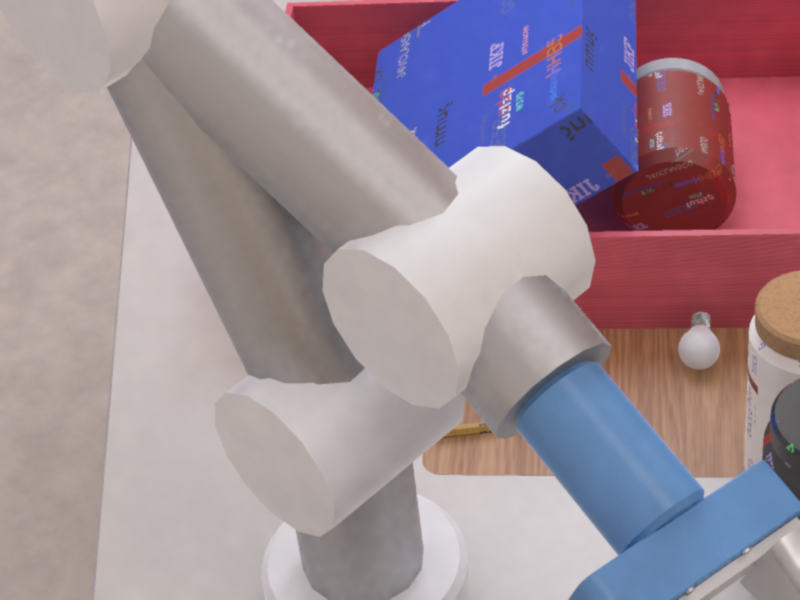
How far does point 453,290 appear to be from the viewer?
2.727 ft

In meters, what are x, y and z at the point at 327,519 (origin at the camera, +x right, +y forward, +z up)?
(-0.035, 0.927, -0.105)

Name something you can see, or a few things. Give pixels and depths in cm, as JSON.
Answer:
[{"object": "bulb", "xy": [699, 343], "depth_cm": 115.0}]

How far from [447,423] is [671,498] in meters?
0.17

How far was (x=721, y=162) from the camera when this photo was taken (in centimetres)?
120.3

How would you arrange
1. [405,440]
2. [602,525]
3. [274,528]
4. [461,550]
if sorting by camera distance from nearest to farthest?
[602,525], [405,440], [461,550], [274,528]

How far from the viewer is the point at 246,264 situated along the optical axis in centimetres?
89.3

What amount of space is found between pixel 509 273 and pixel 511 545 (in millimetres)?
274

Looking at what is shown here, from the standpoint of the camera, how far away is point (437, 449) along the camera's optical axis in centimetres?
113.7

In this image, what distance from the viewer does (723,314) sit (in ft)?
3.88

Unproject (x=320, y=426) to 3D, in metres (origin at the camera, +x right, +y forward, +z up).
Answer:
(-0.037, 0.907, -0.059)

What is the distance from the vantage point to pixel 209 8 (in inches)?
33.10

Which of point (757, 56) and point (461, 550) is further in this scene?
point (757, 56)

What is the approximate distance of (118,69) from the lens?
0.84 metres

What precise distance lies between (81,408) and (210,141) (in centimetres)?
157.6

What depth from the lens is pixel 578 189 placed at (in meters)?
1.16

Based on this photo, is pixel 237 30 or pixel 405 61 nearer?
pixel 237 30

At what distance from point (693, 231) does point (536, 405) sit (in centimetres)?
33.7
